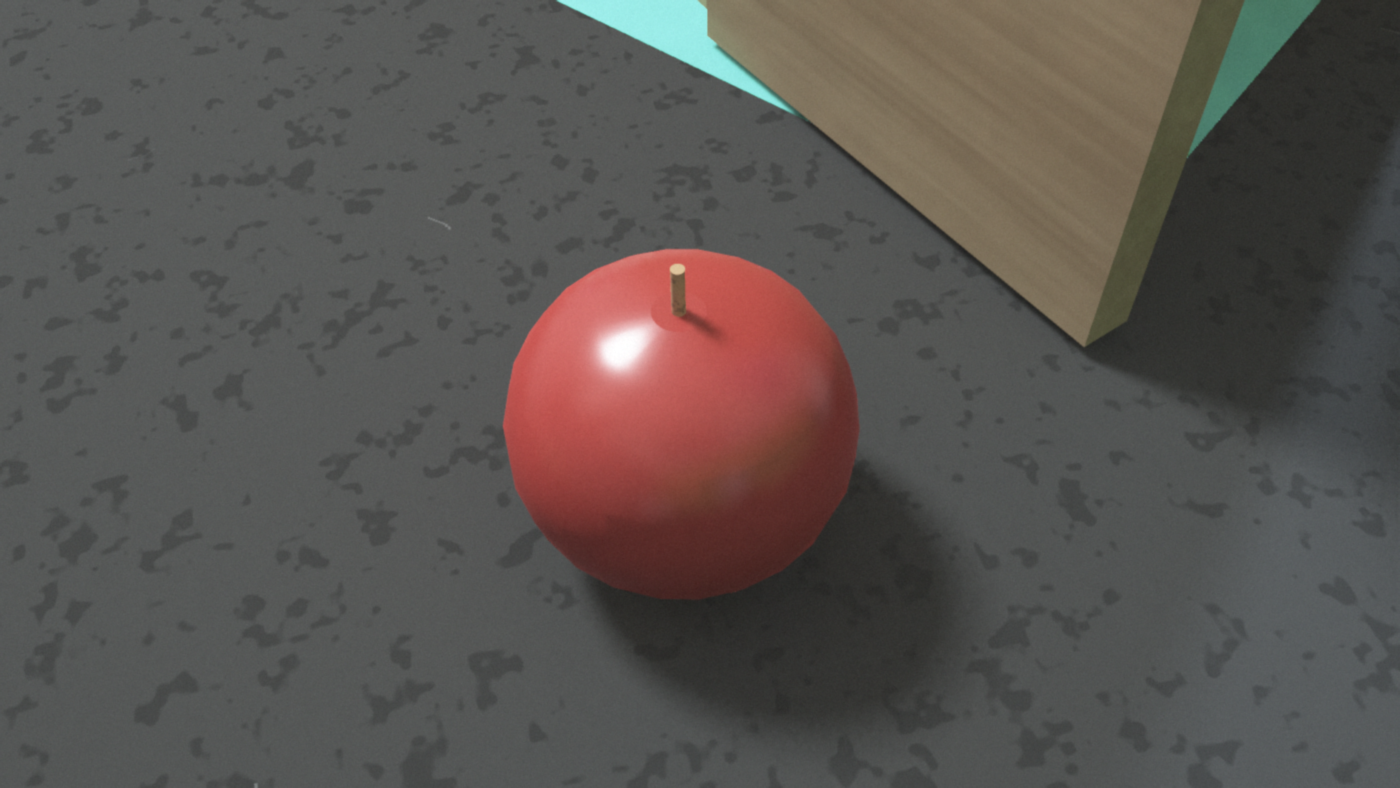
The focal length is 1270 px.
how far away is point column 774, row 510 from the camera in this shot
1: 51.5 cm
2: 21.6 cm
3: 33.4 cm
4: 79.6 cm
2
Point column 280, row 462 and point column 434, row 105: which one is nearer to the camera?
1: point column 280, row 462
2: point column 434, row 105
1
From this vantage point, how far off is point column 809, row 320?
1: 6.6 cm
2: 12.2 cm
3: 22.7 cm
3
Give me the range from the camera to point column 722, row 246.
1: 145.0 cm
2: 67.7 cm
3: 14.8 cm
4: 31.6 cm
4
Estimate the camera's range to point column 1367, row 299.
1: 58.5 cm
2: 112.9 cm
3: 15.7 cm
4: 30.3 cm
4
